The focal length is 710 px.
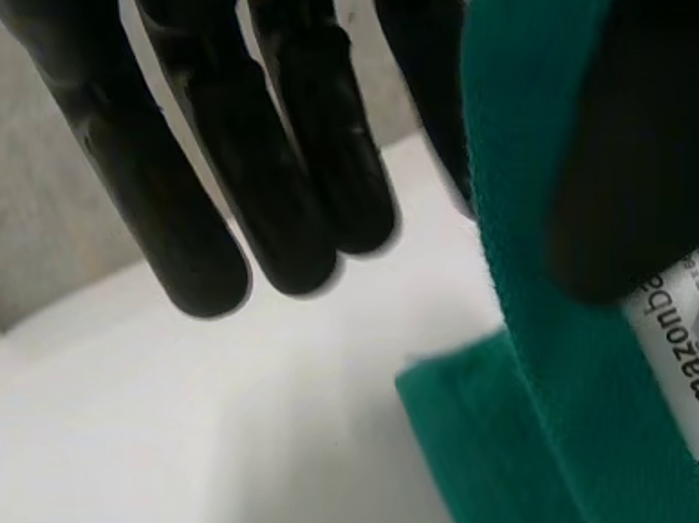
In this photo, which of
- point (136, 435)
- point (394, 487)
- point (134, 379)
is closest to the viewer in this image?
point (394, 487)

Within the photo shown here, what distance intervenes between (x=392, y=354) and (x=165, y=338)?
0.175 metres

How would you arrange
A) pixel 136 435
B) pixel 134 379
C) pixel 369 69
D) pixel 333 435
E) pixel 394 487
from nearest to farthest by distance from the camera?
pixel 394 487 → pixel 333 435 → pixel 136 435 → pixel 134 379 → pixel 369 69

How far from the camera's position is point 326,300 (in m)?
0.332

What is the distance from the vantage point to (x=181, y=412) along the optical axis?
0.951ft

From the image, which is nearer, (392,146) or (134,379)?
(134,379)

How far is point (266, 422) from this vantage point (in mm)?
250

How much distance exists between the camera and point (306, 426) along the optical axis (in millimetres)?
235

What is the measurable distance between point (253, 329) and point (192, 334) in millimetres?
48

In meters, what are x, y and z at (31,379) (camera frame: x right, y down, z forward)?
(-0.188, 0.071, 0.429)

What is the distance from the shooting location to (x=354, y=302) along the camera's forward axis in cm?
31.4

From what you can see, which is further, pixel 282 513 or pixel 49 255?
pixel 49 255

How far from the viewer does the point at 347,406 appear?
23.5 centimetres

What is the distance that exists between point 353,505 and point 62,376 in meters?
0.273

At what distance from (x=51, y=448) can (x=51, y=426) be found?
0.091 feet

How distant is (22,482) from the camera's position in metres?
0.298

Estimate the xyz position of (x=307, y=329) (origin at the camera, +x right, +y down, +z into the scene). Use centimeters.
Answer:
(-1.8, 3.0, 30.9)

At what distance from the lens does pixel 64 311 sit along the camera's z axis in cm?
55.4

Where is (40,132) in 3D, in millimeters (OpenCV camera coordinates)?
(-230, -96, 551)

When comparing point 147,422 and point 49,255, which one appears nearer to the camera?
point 147,422

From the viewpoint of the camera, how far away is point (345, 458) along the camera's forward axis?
20.8cm

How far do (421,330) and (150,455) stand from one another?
11.2 centimetres

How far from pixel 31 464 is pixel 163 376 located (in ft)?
0.217
